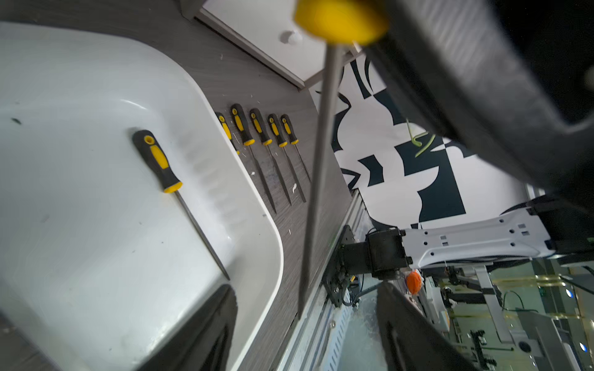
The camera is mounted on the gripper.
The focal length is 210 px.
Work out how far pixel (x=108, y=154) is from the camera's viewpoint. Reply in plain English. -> Depth: 17.9 cm.
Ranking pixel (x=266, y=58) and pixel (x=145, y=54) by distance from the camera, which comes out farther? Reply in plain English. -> Pixel (x=266, y=58) is further away.
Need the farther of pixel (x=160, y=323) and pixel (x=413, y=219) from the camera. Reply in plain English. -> I think pixel (x=413, y=219).
